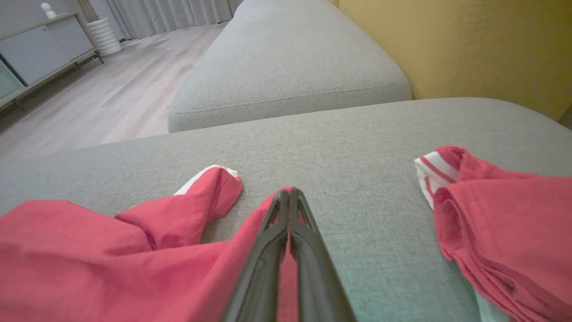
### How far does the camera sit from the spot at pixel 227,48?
Approx. 24.9 in

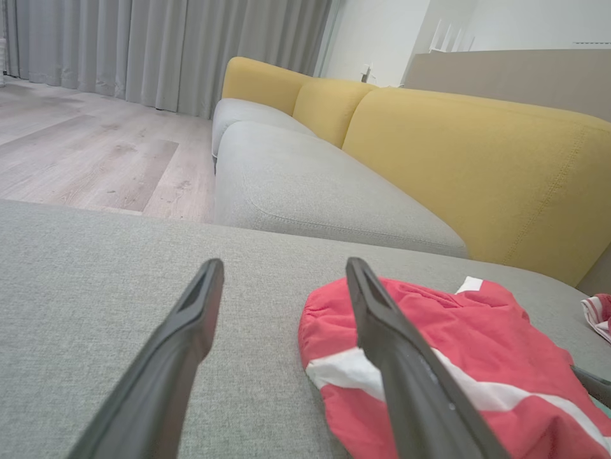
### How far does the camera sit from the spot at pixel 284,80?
Approx. 101.1 in

